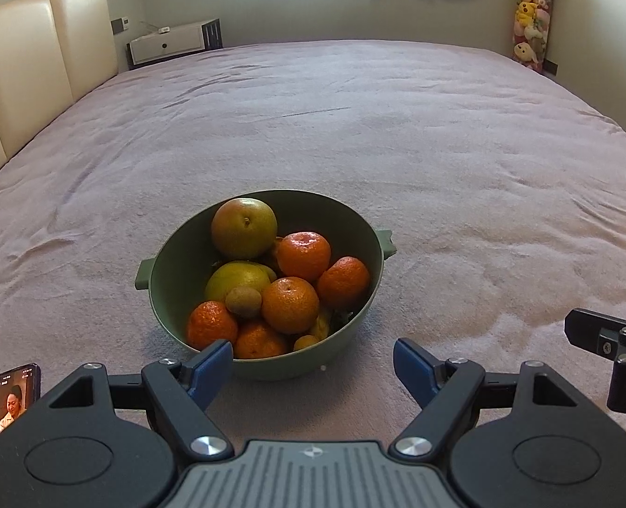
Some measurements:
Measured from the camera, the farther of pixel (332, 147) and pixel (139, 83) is pixel (139, 83).
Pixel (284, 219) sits 14.2 inches from the camera.
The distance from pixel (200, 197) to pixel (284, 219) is 7.4 inches.
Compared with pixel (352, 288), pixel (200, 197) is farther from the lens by 8.1 inches.
